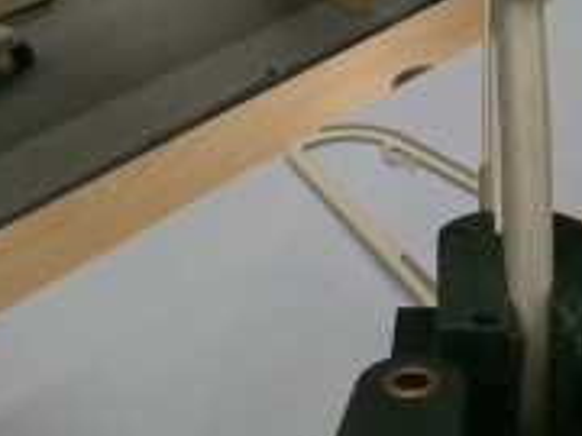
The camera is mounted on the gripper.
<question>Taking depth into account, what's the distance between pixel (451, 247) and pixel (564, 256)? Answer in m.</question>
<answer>0.016 m</answer>
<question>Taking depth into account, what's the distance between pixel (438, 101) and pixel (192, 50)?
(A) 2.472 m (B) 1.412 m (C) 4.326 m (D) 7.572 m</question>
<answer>B</answer>
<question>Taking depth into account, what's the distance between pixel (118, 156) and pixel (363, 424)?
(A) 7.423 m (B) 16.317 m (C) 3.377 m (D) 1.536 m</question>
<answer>D</answer>
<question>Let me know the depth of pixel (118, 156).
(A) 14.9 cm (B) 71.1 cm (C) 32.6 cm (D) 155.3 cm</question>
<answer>D</answer>
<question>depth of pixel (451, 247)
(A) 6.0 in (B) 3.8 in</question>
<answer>B</answer>
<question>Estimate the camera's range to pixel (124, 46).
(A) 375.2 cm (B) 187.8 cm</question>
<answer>B</answer>
